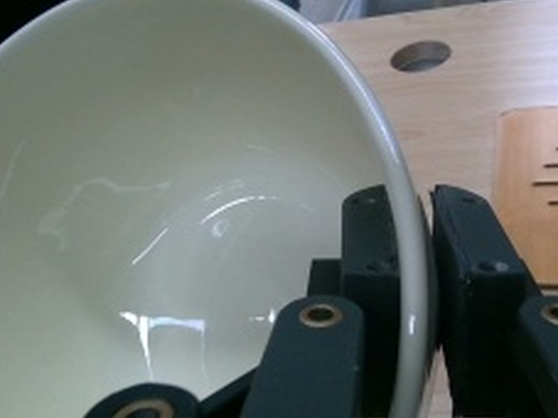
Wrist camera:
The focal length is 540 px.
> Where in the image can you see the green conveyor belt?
No green conveyor belt in view
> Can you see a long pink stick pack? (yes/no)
No
